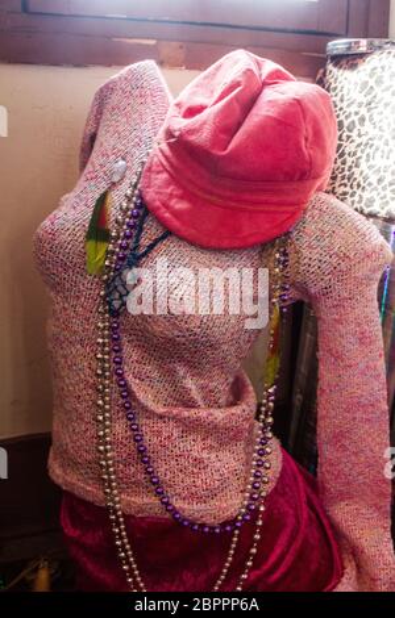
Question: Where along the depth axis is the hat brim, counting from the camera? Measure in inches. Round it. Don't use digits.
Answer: Forty inches.

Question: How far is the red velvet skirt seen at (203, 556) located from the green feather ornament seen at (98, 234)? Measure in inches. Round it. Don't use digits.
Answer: Seventeen inches.

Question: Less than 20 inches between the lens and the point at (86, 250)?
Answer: No.

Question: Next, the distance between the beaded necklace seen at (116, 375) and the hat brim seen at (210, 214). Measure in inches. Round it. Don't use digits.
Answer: Nine inches.

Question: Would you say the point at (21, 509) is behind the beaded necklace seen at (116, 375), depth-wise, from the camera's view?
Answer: Yes.

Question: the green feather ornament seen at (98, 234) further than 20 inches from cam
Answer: Yes.

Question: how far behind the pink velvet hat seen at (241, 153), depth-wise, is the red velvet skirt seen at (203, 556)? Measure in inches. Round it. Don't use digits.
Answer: Six inches.

